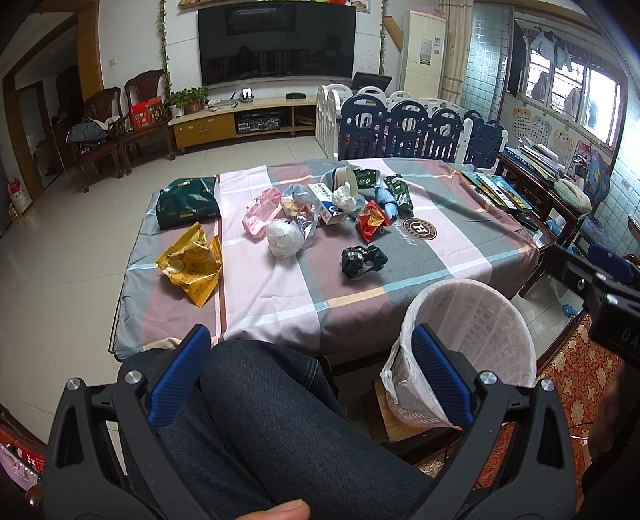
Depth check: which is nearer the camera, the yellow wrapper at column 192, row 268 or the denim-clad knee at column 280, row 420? denim-clad knee
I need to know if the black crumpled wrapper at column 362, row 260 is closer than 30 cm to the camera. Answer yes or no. No.
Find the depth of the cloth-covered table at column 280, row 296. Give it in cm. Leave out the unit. 38.5
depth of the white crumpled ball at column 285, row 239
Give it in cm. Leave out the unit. 41.0
